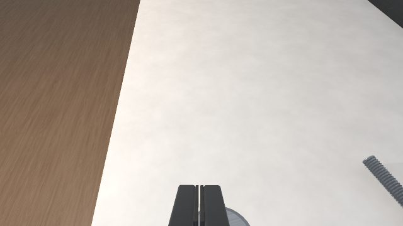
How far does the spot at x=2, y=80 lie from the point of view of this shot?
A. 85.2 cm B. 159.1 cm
B
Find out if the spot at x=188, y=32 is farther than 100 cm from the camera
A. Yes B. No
B
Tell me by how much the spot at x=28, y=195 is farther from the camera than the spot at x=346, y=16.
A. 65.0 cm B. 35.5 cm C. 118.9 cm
B
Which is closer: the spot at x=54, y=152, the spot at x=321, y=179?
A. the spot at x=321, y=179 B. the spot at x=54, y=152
A
